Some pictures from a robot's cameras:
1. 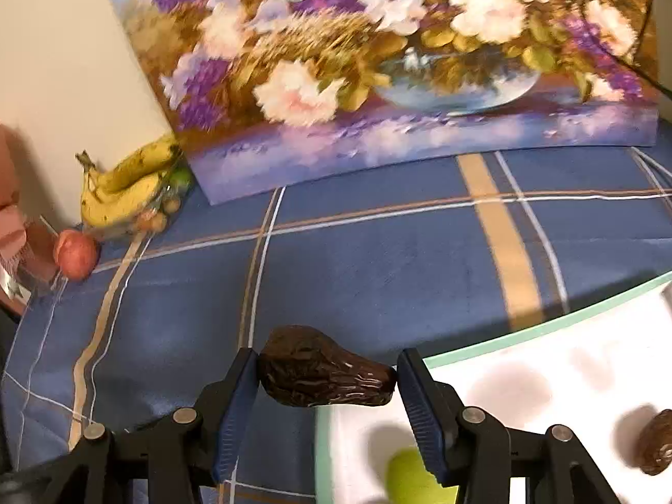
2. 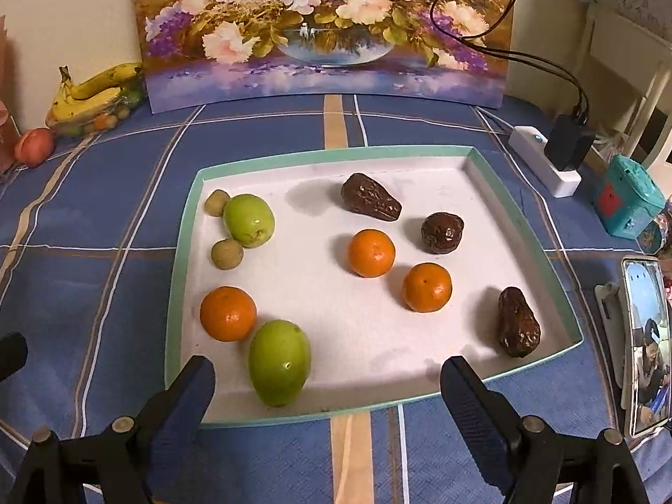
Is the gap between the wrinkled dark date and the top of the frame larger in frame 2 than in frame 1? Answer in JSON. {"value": "no"}
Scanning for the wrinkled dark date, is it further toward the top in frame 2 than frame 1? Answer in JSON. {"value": "yes"}
